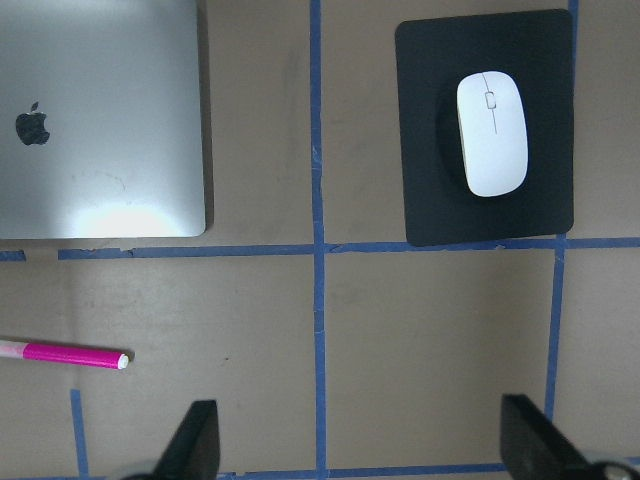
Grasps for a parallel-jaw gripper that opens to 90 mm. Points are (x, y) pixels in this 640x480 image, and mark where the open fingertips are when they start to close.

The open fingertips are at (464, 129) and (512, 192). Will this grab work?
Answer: No

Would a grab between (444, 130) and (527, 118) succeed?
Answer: Yes

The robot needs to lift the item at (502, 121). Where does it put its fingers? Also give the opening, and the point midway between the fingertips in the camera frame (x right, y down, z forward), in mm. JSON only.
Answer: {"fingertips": [[444, 141], [528, 128]], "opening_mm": 80, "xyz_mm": [150, -95, 432]}

